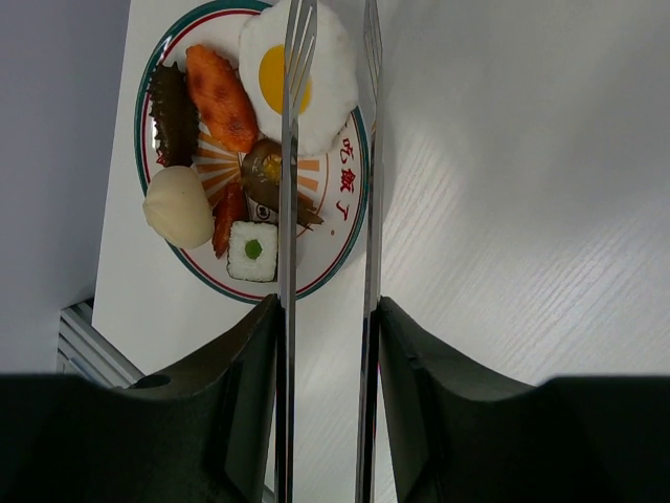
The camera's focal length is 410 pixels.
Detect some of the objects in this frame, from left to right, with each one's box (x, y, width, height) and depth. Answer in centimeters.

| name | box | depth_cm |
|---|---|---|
| white plate | [135, 0, 233, 303] | 26.0 |
| orange chicken wing | [186, 44, 73, 109] | 26.3 |
| white sushi cube | [227, 222, 51, 60] | 27.8 |
| fried egg | [239, 0, 119, 156] | 22.5 |

